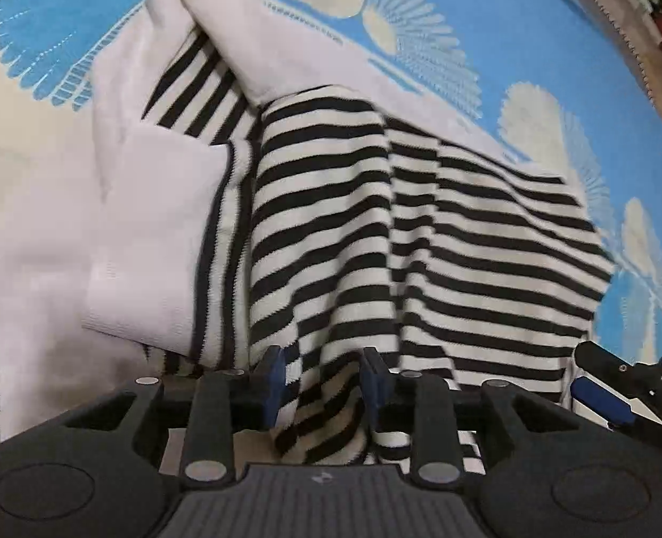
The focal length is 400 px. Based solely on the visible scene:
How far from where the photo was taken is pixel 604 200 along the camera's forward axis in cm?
44.6

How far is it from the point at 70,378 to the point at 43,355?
0.018 meters

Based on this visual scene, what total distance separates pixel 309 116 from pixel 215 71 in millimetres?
67

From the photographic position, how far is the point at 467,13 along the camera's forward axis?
379 mm

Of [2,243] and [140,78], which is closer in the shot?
[2,243]

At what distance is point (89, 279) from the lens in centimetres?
16.8

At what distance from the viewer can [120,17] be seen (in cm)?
19.4

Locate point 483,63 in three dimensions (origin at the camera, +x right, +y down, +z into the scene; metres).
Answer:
(0.165, -0.220, 0.363)

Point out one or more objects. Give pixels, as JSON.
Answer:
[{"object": "striped garment", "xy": [390, 236]}]

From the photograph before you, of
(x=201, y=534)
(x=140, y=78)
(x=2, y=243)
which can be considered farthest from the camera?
(x=140, y=78)

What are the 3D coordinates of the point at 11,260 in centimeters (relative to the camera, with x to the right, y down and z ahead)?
(-15.8, -0.3, 14.9)

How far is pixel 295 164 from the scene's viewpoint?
0.197 metres

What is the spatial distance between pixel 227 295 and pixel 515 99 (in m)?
0.375

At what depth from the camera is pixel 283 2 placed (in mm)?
256

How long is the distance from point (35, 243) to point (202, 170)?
3.86 inches

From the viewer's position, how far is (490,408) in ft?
0.279

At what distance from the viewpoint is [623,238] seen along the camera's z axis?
462 mm

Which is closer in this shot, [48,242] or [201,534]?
[201,534]
